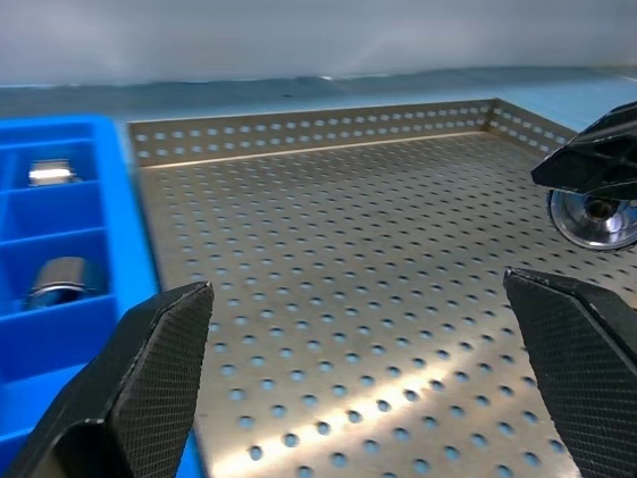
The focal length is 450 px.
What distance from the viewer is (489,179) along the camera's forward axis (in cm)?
45.2

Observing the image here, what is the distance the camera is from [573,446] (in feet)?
0.263

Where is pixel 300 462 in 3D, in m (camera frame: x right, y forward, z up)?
(-0.008, 0.200, -0.100)

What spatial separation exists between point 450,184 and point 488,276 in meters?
0.139

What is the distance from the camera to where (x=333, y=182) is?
417 millimetres

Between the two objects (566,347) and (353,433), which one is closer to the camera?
(566,347)

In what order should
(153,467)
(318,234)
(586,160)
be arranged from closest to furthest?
(153,467), (586,160), (318,234)

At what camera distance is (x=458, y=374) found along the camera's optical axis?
251 millimetres

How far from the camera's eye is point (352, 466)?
7.92 inches

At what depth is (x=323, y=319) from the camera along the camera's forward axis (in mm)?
274

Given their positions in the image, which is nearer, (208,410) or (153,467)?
(153,467)

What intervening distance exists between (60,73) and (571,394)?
57.8 cm

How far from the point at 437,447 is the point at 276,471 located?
7.7 cm

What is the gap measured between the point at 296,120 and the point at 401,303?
0.783ft

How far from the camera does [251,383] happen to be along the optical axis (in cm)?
23.0

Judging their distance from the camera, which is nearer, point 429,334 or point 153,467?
point 153,467

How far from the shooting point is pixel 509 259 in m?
0.340

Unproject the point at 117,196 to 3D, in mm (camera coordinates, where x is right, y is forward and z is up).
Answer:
(-109, 241, 23)

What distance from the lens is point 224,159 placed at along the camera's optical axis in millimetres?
434

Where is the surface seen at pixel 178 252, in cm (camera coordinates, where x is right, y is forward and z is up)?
(-9.7, 31.1, -0.9)

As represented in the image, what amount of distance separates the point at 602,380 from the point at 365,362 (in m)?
0.186

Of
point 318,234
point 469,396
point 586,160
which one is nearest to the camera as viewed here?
point 586,160

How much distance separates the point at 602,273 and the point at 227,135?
0.340m
